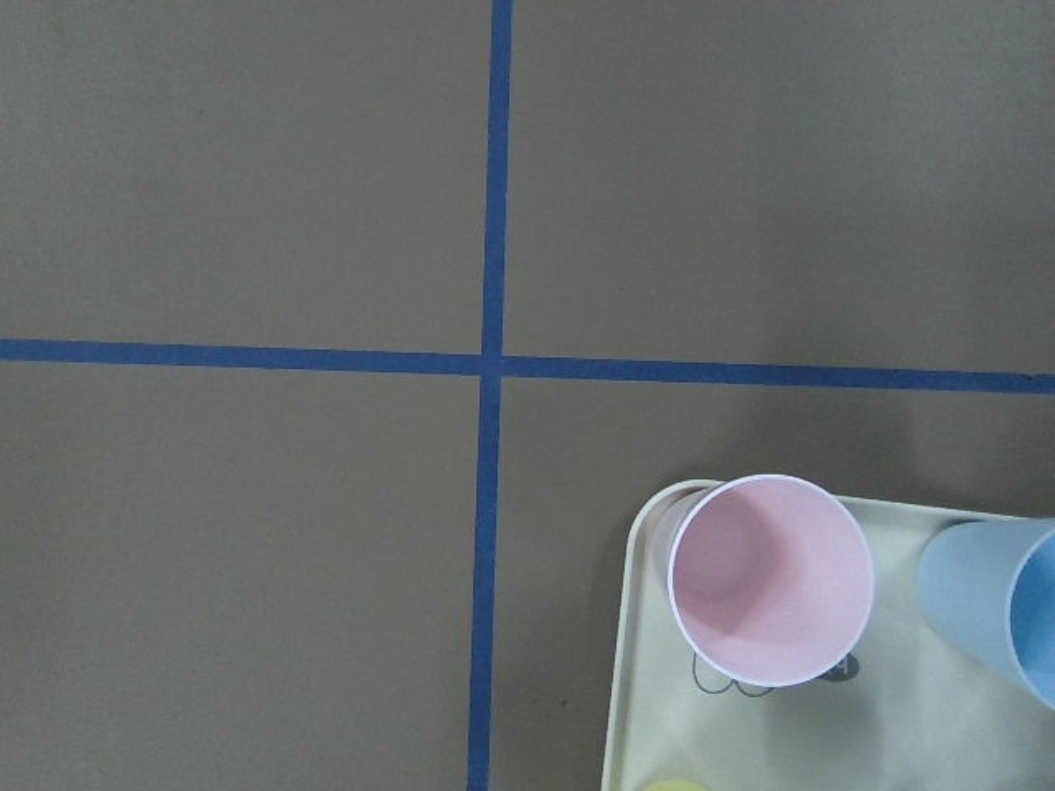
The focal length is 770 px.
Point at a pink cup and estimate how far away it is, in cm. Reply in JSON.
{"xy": [770, 577], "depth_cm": 35.1}
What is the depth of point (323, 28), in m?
0.374
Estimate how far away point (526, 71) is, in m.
0.377
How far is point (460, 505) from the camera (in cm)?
36.0
